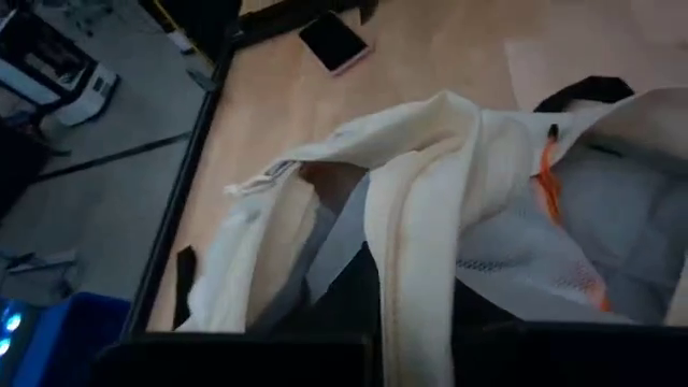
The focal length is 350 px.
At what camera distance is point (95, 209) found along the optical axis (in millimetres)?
2578

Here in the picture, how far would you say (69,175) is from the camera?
3006 mm

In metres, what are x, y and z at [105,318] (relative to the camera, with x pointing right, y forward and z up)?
(-0.848, 1.213, -0.430)

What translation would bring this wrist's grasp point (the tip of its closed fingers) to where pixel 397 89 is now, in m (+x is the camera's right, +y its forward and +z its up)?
(0.059, 0.363, 0.164)

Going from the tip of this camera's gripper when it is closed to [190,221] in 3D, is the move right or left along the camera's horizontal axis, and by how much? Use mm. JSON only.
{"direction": "left", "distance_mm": 245}

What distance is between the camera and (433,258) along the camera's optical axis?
0.258ft

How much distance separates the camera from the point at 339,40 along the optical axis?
0.565 metres

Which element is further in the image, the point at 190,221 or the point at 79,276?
the point at 79,276

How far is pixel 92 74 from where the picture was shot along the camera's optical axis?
11.122 feet

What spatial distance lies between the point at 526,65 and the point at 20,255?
3.171m

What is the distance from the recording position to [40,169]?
10.727 feet

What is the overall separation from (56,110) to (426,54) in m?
4.113

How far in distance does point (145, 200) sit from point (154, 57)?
1.882m

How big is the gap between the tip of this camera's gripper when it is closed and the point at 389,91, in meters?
0.404

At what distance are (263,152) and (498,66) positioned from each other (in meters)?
0.341

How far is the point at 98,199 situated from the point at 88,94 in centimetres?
136.3

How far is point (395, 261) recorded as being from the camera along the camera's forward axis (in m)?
0.086

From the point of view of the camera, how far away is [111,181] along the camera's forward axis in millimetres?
2681

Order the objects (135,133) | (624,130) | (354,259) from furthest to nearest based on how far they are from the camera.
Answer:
(135,133) > (624,130) > (354,259)

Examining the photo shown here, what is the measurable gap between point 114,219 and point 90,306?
4.787ft

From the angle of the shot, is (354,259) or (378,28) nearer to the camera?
(354,259)

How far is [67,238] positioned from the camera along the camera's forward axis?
255.1cm

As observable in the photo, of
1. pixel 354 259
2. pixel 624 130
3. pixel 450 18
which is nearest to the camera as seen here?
pixel 354 259

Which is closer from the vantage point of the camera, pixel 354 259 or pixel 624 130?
pixel 354 259

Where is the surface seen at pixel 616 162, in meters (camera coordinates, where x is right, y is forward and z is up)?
(0.226, 0.288, 0.028)

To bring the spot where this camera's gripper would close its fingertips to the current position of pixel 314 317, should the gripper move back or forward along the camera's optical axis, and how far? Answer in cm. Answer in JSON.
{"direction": "back", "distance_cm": 4.9}

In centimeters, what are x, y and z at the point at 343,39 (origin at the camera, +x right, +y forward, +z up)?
(-0.5, 56.2, 25.5)
